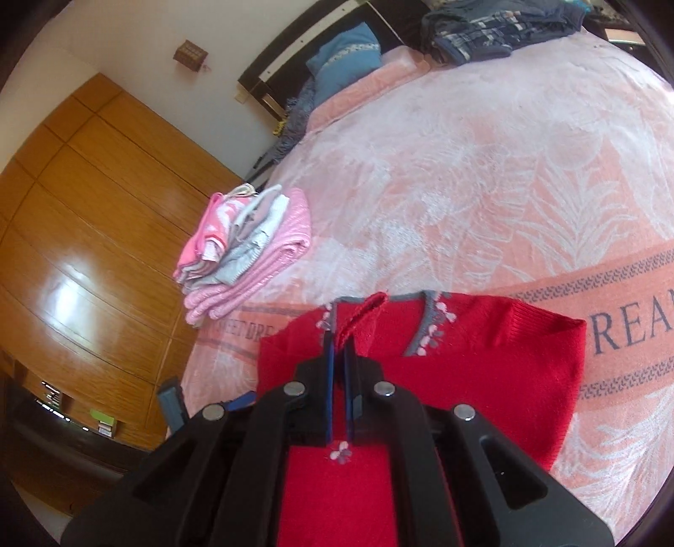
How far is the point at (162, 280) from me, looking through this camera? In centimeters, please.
158.6 cm
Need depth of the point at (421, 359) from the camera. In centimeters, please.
27.1 cm
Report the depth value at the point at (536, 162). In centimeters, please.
27.5 cm
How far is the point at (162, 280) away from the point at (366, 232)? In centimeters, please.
175.5 cm
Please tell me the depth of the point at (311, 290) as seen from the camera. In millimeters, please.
491 mm
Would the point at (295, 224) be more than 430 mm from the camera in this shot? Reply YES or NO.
YES
